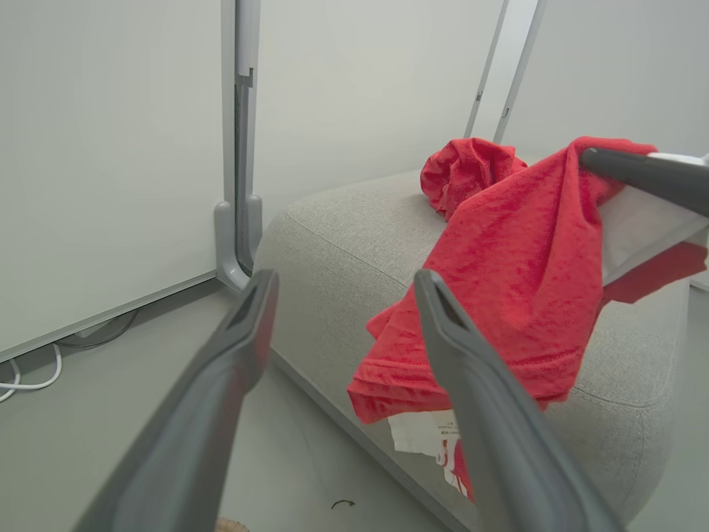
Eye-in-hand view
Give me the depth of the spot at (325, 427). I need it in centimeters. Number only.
61.0
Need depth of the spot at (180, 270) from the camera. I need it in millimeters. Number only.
743
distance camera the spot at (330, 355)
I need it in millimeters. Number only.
482
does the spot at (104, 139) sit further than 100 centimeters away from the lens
No
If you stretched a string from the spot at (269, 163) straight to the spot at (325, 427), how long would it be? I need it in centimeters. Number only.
54.9
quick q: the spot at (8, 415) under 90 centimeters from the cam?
Yes
